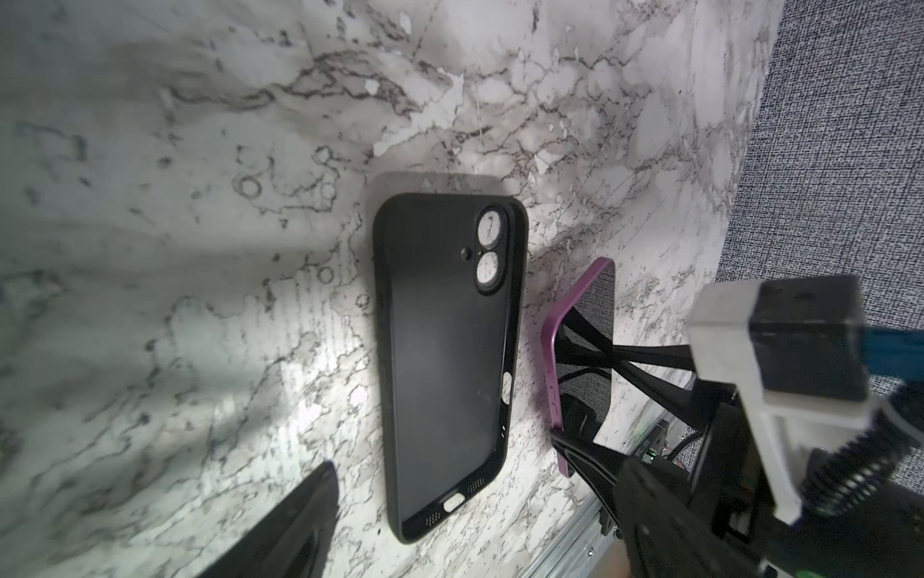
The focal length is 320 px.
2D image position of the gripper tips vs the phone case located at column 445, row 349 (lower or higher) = lower
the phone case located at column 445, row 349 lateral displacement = left 0.01 metres
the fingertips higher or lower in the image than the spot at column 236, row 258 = lower
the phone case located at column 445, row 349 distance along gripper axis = 0.06 metres
